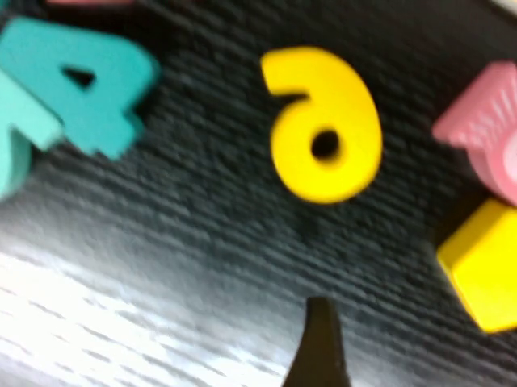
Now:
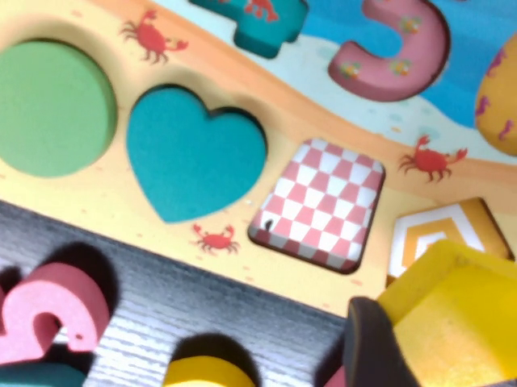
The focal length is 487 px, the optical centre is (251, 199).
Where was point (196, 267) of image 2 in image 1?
out of view
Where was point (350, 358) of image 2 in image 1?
on the gripper
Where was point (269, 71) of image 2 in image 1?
out of view
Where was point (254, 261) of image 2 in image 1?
out of view
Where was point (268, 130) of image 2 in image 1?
out of view
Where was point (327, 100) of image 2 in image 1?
out of view
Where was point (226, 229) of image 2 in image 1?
out of view
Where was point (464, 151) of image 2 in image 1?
out of view
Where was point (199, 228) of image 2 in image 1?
out of view
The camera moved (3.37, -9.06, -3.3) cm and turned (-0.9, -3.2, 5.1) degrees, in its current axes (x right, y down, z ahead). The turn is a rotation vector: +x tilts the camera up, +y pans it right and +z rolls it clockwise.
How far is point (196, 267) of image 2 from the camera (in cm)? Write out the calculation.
In image 1: out of view, so can't triangulate
Estimated depth: about 14.9 cm
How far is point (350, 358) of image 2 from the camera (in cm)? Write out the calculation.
In image 1: it moves with the camera, so can't triangulate
Estimated depth: about 8.4 cm
